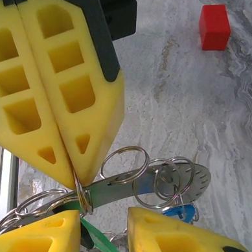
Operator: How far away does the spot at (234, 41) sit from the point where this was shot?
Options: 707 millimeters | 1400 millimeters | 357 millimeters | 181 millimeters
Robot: 357 millimeters
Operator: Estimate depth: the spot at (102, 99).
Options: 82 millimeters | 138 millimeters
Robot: 82 millimeters
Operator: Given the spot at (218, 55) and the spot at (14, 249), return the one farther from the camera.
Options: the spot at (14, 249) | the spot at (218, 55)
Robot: the spot at (218, 55)
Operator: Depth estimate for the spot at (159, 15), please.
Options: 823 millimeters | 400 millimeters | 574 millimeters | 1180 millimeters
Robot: 400 millimeters
